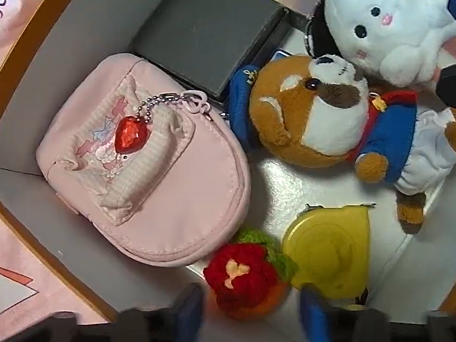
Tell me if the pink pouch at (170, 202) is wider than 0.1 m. No.
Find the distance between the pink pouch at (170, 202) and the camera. Roughly 183 mm.
